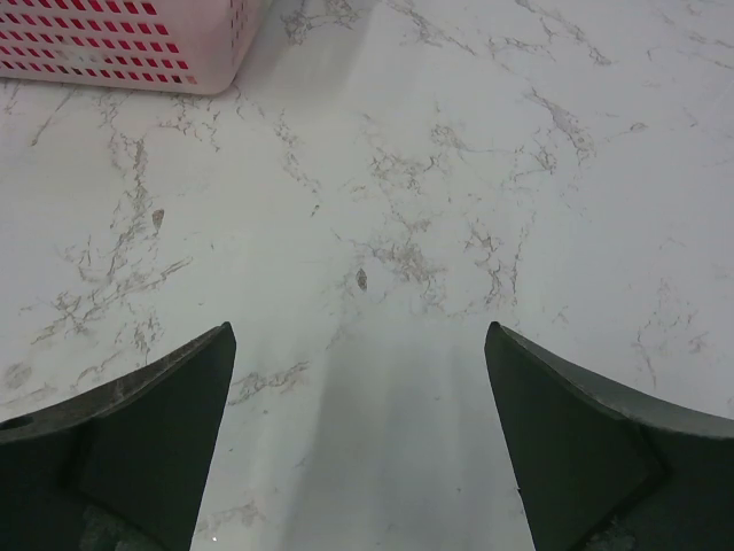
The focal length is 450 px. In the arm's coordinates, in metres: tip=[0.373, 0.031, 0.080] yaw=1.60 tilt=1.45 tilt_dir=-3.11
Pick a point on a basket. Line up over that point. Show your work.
Basket: pixel (151, 45)
Going straight down, the gripper lands at: (361, 403)
Offset right in the image ≈ -0.128 m
Offset up in the image ≈ 0.205 m
Image right, in the arm's axes = (cos(yaw), sin(yaw)) = (cos(1.60), sin(1.60)) = (-0.029, 1.000)
Image up, in the arm's axes = (-sin(yaw), cos(yaw)) = (-1.000, -0.029)
Move = offset right × image right + offset up × image up = -0.128 × (-0.029, 1.000) + 0.205 × (-1.000, -0.029) = (-0.201, -0.134) m
Goal = tip + move = (0.373, 0.031) + (-0.201, -0.134) = (0.172, -0.103) m
Length of the move = √((-0.201)² + (-0.134)²) = 0.242 m
Already lined up (within 0.02 m)? 0.242 ≥ 0.02, so no
